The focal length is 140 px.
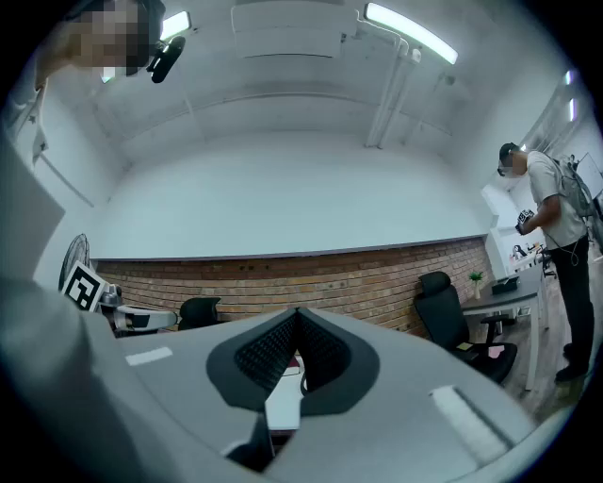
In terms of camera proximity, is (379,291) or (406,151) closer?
(379,291)

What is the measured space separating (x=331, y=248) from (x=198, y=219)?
1.024 meters

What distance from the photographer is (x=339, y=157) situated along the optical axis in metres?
1.375

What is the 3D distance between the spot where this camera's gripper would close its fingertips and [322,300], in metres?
0.900

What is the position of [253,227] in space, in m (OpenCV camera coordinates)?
(-0.340, -0.078, 0.961)

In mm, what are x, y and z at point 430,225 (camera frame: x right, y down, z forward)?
(1192, -123, 1063)

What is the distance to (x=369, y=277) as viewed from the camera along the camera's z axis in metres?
0.992

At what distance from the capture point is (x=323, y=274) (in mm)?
992

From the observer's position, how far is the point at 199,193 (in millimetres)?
1057

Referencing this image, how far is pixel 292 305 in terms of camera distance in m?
0.896

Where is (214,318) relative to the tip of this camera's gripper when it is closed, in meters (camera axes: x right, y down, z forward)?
(-0.451, 0.359, 0.505)

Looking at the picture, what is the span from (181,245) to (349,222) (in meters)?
1.262

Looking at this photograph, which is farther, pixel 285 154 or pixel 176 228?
pixel 285 154

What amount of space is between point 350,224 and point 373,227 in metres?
0.192

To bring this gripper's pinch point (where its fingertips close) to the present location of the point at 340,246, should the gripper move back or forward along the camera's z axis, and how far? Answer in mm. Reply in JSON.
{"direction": "forward", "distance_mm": 833}

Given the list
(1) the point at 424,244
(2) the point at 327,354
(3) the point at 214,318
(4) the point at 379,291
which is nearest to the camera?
(2) the point at 327,354

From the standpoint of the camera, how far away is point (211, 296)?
876mm

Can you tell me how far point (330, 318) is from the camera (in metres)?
0.088

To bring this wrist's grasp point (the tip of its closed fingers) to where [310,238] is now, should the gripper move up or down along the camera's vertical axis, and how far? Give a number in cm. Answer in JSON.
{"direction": "up", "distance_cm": 5.9}

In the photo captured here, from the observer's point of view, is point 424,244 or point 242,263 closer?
point 242,263

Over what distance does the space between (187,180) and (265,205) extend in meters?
0.907

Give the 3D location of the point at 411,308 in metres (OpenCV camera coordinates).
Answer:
(0.853, 0.549, 0.889)

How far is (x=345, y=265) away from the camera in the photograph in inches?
40.39

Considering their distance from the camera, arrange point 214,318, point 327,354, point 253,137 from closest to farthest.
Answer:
point 327,354 < point 214,318 < point 253,137

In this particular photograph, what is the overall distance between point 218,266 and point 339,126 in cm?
211.8

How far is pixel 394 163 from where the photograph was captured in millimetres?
1423

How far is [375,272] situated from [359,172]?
961mm
